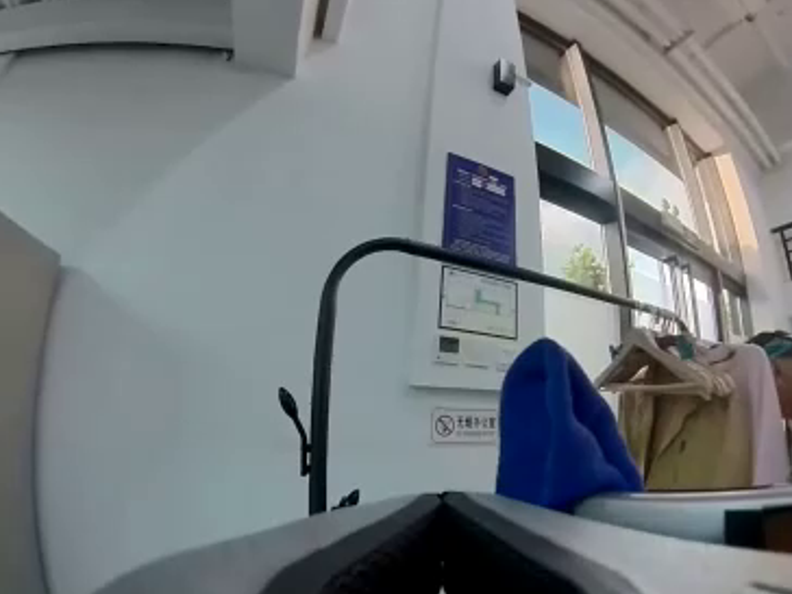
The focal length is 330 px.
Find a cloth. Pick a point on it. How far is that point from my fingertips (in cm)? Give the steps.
Where the fingertips would meet: pixel (466, 490), depth ≈ 11.0 cm
Cloth: pixel (558, 429), depth ≈ 12.5 cm
Ahead = object depth - fingertip depth = 12.5 - 11.0 = 1.5 cm
Right of the fingertips ≈ 3.8 cm
Down from the fingertips ≈ -1.7 cm
Distance = √(ahead² + right² + down²) = √(1.5² + 3.8² + (-1.7)²) = 4.4 cm
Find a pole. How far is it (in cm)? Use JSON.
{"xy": [325, 375], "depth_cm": 43.5}
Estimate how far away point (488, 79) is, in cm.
130.8
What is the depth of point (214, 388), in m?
0.746
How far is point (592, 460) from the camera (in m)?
0.129
